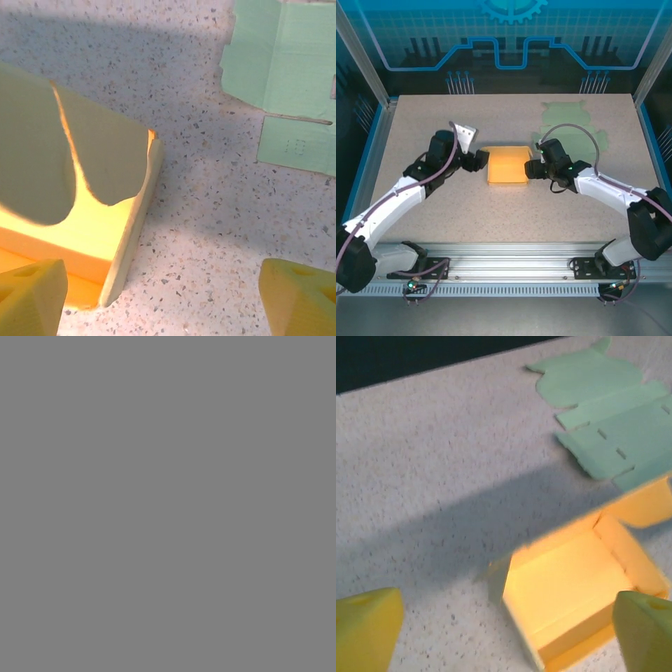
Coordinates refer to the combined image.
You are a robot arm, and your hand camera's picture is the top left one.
In the wrist camera view, aligning the jaws with the green blank near [314, 91] takes a move of 112 millimeters right and 37 millimeters up.
The gripper's remaining advance to be level with the green blank near [314, 91] is 136 millimeters.
